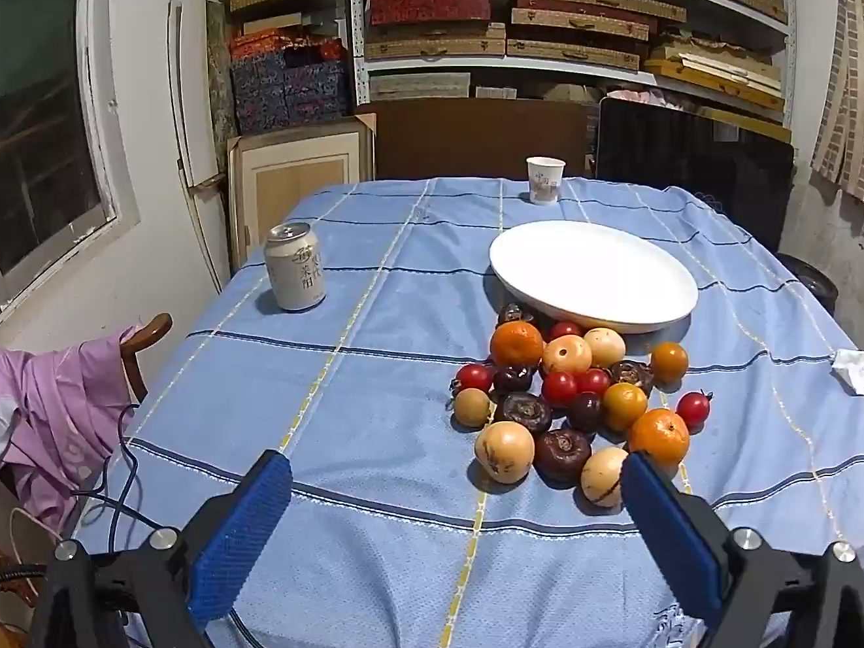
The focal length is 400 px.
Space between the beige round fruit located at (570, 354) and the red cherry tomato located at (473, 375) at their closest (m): 0.048 meters
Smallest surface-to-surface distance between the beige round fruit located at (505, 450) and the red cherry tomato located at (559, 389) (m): 0.055 meters
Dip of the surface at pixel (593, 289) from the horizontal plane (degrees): 3°
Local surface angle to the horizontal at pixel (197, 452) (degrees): 0°
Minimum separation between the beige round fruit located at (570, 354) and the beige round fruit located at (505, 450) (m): 0.085 meters
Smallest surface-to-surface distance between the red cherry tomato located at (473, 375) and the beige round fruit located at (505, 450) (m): 0.058 meters
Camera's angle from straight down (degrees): 57°
